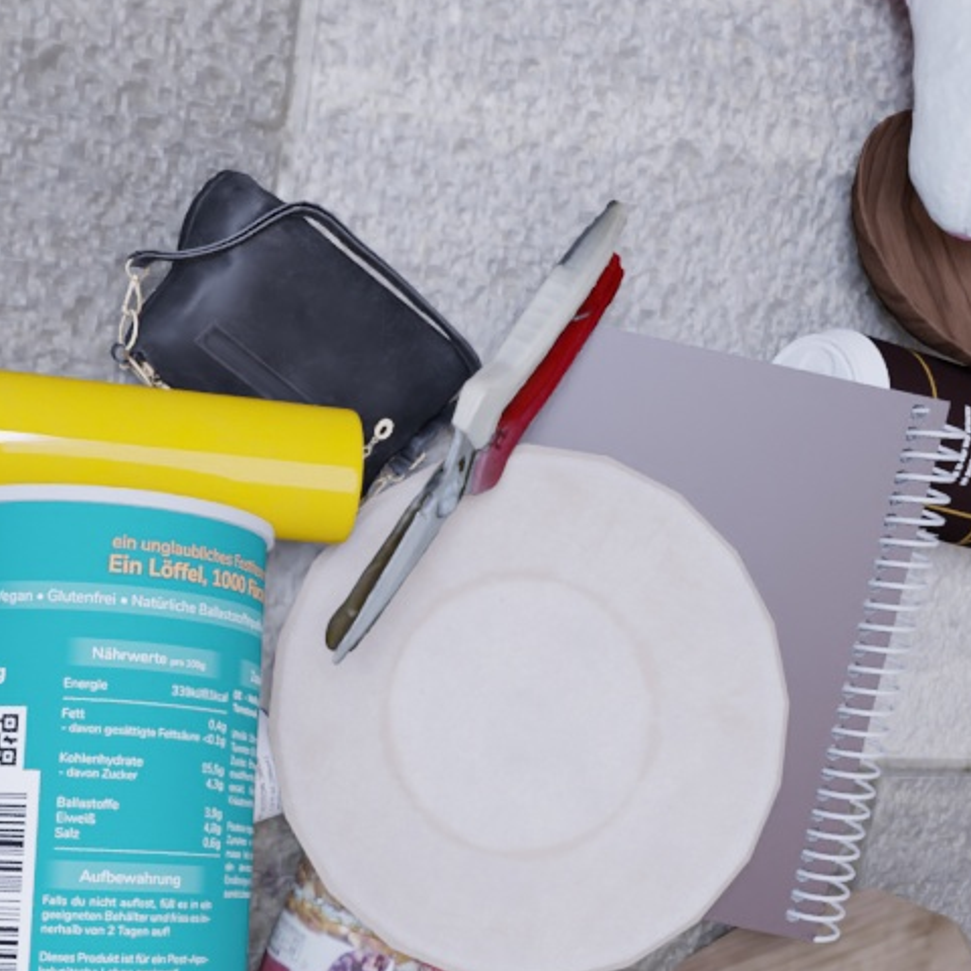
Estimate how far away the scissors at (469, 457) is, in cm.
62.0
